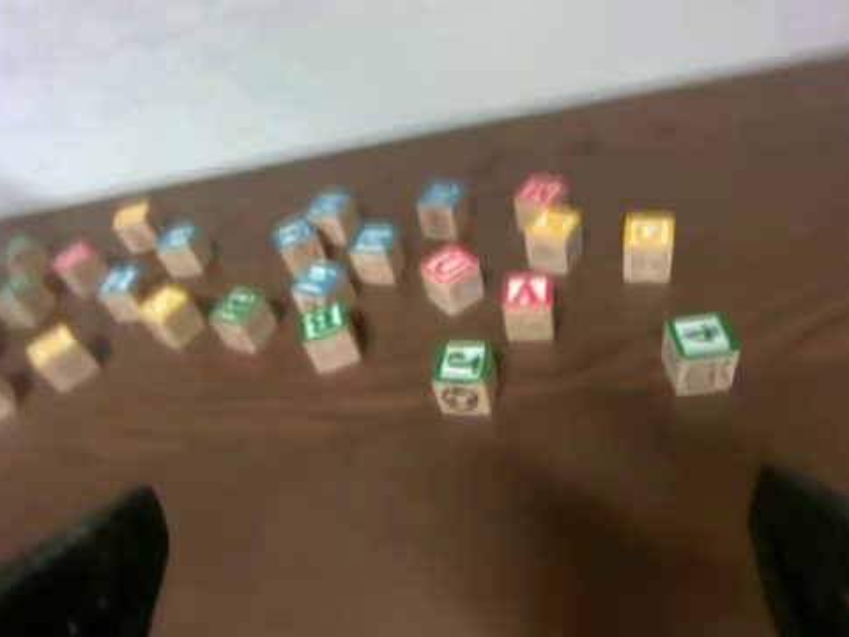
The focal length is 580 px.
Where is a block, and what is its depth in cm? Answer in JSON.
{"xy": [699, 342], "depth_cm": 30.2}
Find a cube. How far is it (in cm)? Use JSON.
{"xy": [451, 266], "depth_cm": 38.5}
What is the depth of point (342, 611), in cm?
27.1
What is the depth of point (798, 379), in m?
0.309
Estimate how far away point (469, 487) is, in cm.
30.3
